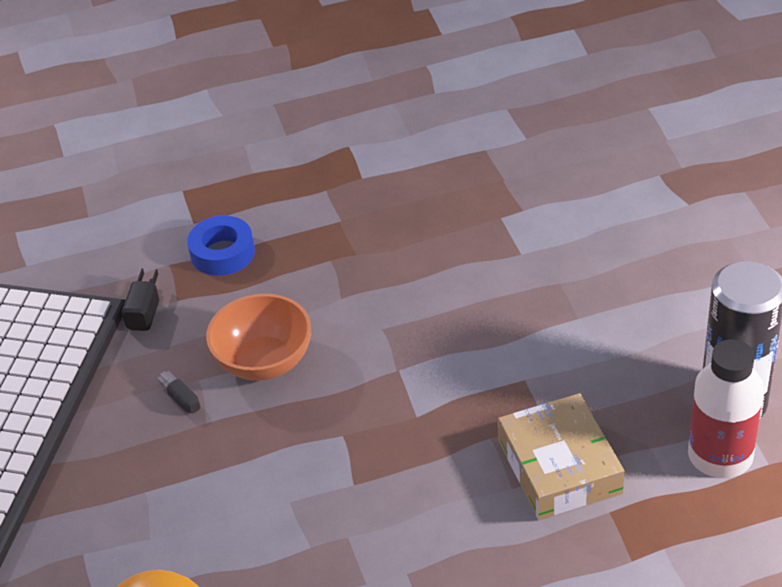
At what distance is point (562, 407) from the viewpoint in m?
1.201

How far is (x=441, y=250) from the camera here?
137.5cm

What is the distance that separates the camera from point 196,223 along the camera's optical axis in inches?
55.96

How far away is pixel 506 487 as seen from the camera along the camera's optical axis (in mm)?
1186

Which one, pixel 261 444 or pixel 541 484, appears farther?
pixel 261 444

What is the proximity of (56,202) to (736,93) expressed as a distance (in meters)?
0.656

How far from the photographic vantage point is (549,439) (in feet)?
3.868

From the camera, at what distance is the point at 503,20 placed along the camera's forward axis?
1.613 meters

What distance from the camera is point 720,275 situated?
114.2 cm

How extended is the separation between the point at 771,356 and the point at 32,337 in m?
0.602

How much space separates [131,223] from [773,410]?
0.595 meters

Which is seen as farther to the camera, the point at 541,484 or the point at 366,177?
the point at 366,177

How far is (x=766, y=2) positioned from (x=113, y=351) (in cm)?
76.8

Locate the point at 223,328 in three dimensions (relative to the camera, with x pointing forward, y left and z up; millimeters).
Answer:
(1295, 139, -29)

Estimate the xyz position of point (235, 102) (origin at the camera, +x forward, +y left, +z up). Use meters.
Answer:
(1.545, 0.155, 0.189)

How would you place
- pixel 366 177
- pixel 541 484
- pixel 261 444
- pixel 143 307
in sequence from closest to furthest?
pixel 541 484 → pixel 261 444 → pixel 143 307 → pixel 366 177

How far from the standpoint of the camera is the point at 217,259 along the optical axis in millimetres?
1358
